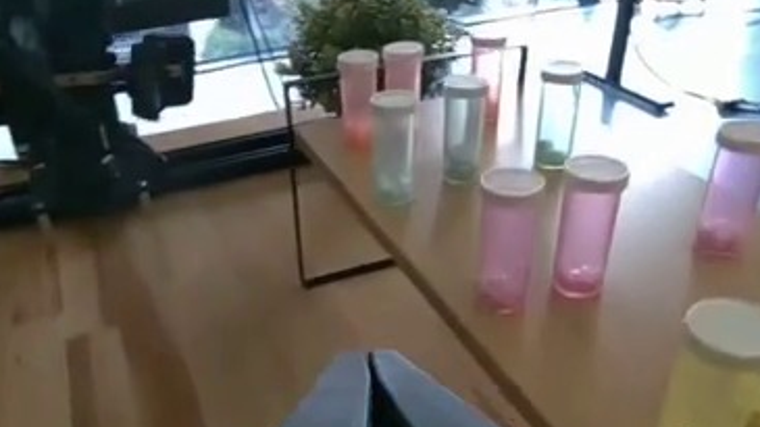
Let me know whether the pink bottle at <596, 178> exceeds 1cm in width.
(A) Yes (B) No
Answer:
A
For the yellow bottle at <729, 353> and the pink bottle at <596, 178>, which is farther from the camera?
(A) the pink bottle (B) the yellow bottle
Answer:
A
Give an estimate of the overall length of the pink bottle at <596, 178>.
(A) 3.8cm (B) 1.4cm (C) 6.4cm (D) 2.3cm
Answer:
C
